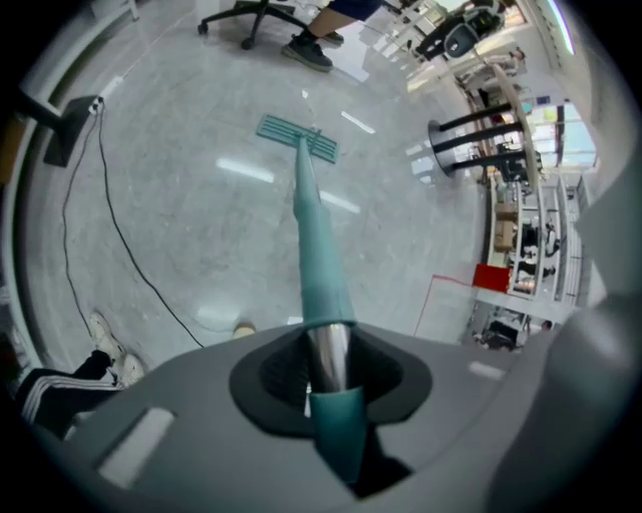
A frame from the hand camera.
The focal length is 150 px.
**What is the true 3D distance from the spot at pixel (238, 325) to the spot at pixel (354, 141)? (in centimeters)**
94.1

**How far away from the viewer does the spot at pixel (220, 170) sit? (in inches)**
16.4

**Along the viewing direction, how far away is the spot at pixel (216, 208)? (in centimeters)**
43.2

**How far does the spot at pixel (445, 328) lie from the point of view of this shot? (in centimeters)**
135.7

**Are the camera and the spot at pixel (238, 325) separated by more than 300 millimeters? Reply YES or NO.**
YES

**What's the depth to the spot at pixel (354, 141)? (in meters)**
0.610

